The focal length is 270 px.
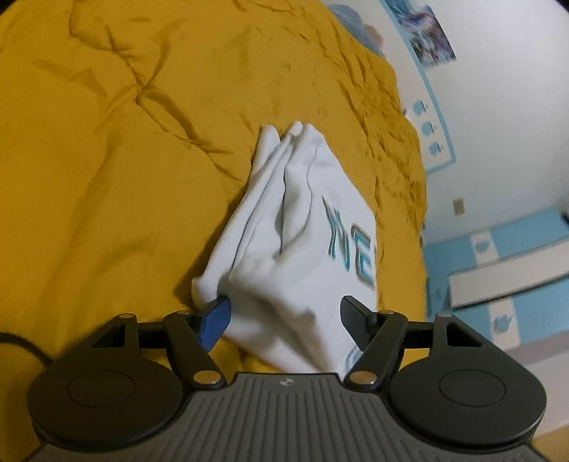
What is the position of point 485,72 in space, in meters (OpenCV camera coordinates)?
(1.427, -1.191, 1.218)

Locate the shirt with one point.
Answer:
(284, 227)

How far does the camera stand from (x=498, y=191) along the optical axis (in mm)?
1771

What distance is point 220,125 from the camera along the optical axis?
8.25 inches

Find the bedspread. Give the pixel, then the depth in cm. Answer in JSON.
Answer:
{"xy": [107, 159], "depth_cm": 11.5}

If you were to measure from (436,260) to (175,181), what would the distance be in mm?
2496

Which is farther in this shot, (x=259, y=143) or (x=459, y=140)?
(x=459, y=140)

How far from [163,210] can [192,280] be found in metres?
0.04

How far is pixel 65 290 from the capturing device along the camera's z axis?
3.07 inches

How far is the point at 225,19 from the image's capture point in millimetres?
265

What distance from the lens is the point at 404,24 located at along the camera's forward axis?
4.009 ft

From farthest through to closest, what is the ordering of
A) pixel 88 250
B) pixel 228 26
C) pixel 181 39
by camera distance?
pixel 228 26
pixel 181 39
pixel 88 250

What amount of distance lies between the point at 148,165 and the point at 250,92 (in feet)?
0.60

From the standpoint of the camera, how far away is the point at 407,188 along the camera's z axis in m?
1.33

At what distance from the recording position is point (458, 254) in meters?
2.06

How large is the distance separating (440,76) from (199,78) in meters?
1.94

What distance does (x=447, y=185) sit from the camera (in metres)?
1.92

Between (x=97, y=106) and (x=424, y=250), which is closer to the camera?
(x=97, y=106)

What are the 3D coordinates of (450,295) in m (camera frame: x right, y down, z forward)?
(1.323, 0.474, 1.827)
